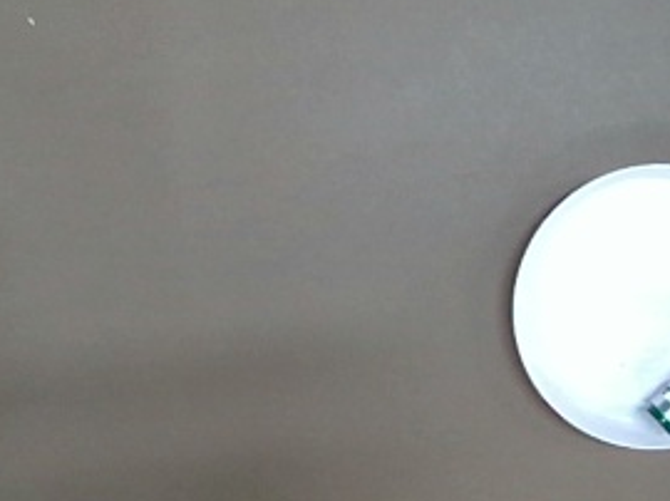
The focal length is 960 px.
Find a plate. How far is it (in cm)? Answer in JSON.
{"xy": [658, 259], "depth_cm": 62.2}
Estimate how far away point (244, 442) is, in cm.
64.2
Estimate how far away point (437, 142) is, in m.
0.623
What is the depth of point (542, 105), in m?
0.620
